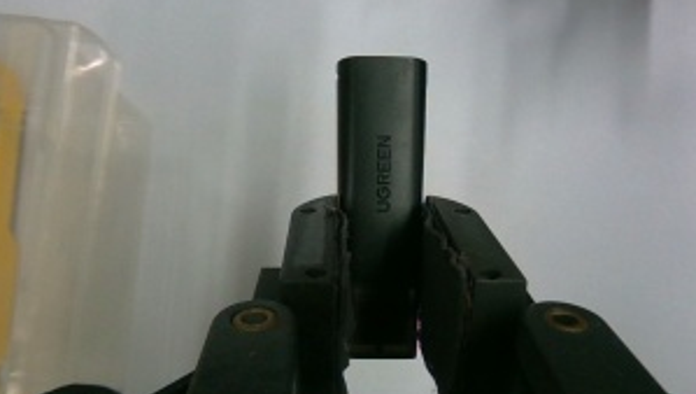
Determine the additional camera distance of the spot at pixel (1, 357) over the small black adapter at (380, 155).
11.9 centimetres.

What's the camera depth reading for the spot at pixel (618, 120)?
23.7 centimetres.

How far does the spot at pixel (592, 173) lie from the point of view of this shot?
23.3 centimetres.

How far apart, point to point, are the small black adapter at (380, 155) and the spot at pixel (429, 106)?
15.5 centimetres.

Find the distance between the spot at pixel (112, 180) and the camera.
22.9 centimetres.

